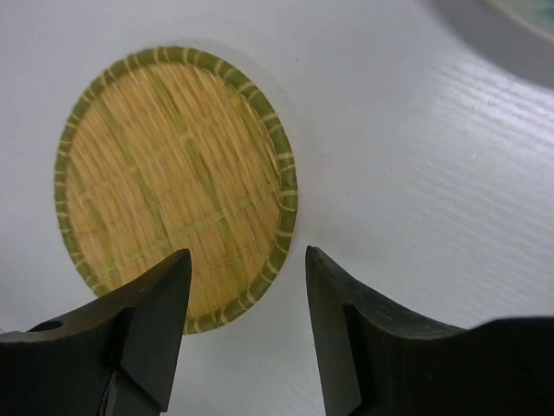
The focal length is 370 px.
Prompt: Which way should I jog the tool to line it up with the round yellow plate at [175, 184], left or right?
Response: left

Prompt: I'd like the distance from the camera to the round yellow plate. In centimeters, please.
Response: 23.7 centimetres

